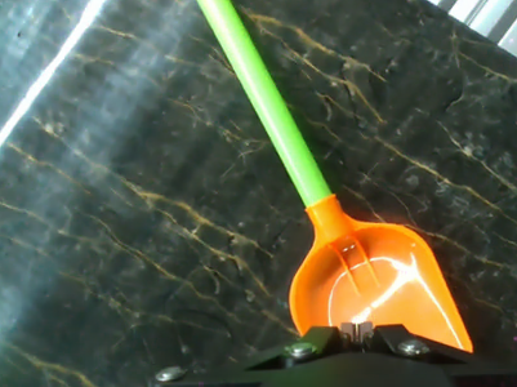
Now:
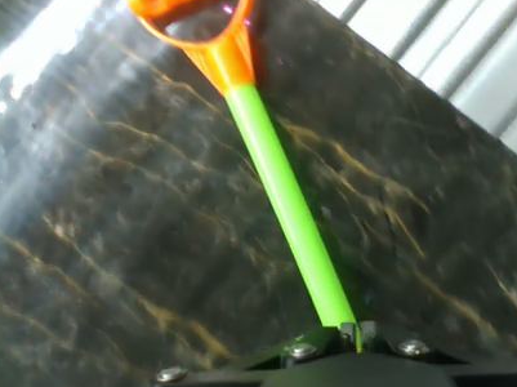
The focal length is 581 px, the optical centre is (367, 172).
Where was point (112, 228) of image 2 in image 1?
[97, 123]
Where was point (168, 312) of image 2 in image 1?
[154, 194]
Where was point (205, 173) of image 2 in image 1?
[179, 65]
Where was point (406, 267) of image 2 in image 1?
[369, 135]
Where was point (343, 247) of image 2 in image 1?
[310, 121]
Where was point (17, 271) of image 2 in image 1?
[13, 170]
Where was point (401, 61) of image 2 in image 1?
out of view
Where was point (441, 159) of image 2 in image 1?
[393, 33]
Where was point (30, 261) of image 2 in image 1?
[24, 159]
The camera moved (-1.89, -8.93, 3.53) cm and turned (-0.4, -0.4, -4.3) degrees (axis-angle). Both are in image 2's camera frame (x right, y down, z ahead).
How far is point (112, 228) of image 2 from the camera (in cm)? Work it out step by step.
Same point in image 1: (97, 123)
Lens distortion: small
Corrected for the turn = (97, 123) rotated by (0.4, 0.4, 4.3) degrees = (106, 99)
Shift in y = 99 - 228 = -129 px
Pixels from centre = 99 - 172 = -73 px
Depth = (focal length * move down - pixels from centre * move ahead) / shift = (581 * (-8.93) - (-73) * 3.53) / (-129) = (-5188.33 - (-257.69)) / (-129) = -4930.64 / (-129) = 38.2 cm
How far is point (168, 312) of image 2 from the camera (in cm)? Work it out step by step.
Same point in image 1: (154, 194)
Lens distortion: small
Corrected for the turn = (154, 194) rotated by (0.4, 0.4, 4.3) degrees = (158, 174)
Shift in y = 174 - 312 = -138 px
Pixels from centre = 174 - 172 = 2 px
Depth = (focal length * move down - pixels from centre * move ahead) / shift = (581 * (-8.93) - 2 * 3.53) / (-138) = (-5188.33 - 7.06) / (-138) = -5195.39 / (-138) = 37.6 cm
